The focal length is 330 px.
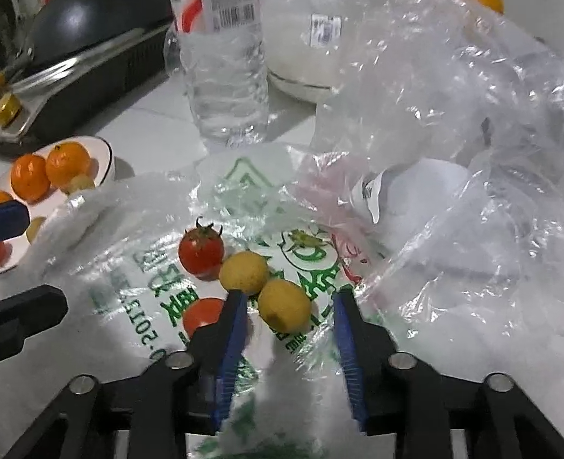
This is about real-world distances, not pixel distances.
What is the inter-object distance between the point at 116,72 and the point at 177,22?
232mm

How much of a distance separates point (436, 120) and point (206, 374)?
145mm

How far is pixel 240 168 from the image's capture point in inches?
8.26

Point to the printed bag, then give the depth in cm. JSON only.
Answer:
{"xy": [144, 280], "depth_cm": 19.3}

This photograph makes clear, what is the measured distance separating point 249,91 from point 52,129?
25.9 cm

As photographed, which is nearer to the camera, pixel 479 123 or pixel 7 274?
pixel 479 123

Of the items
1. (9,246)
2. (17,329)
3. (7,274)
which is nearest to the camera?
(17,329)

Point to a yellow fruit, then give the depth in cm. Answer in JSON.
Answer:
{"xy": [283, 305], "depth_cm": 15.2}

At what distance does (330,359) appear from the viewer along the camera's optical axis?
0.489 ft

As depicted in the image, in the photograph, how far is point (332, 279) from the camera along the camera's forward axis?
181 millimetres

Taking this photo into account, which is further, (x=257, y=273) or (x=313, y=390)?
(x=257, y=273)

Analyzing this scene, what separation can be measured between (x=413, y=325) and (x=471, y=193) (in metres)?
0.067

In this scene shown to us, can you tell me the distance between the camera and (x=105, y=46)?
34.8 centimetres

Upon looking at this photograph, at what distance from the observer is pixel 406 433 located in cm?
5.5

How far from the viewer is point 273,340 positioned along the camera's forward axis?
160 millimetres

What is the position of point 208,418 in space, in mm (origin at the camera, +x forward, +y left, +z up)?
(67, 17, -44)

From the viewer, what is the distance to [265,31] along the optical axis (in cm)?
28.7

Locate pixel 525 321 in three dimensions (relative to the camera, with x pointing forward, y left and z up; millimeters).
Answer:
(114, -108, -43)

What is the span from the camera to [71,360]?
0.504ft
